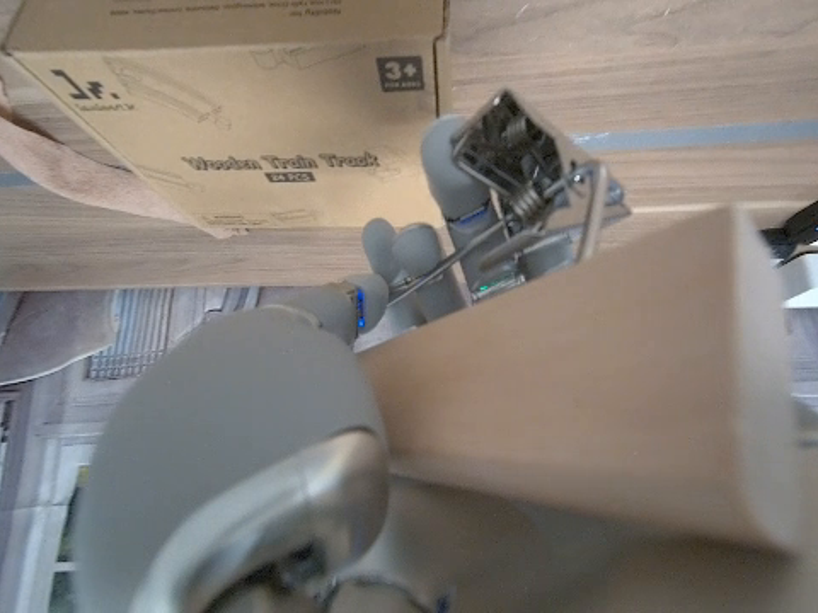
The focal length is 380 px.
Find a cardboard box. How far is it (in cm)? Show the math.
Pixel: (263, 101)
Endpoints: (69, 114), (438, 114)
Size in the image = 438 - 69 = 369 px
Physical size ≈ 20.0 cm
Distance = focal length × physical size / size in the image = 380 × 20.0 / 369 = 20.6 cm
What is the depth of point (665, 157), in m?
0.327
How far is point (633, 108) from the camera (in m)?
0.281
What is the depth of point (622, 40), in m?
0.234
